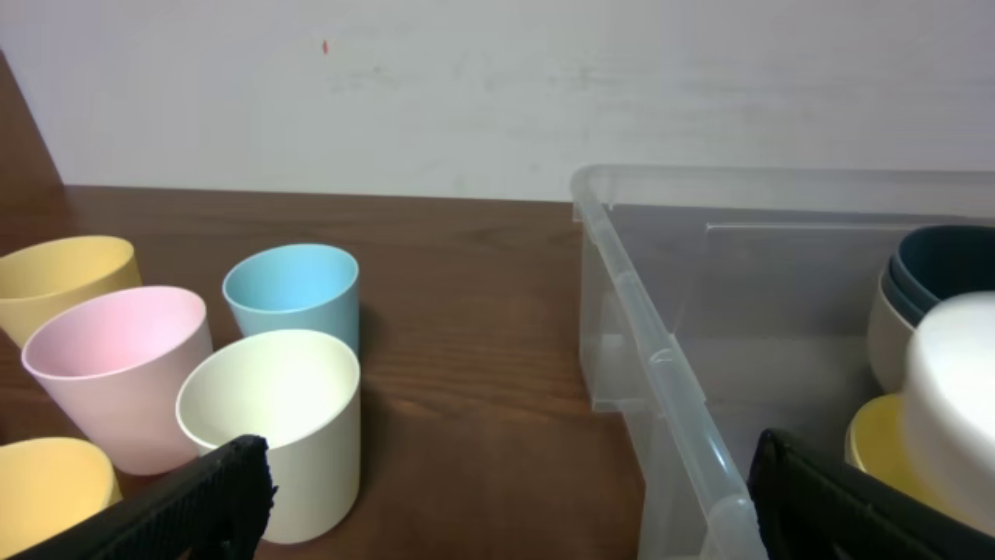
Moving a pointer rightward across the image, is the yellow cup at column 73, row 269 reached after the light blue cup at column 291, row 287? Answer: no
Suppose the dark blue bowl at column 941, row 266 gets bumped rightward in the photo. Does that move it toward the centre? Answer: no
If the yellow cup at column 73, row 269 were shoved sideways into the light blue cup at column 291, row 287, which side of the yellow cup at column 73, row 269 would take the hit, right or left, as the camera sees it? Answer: right
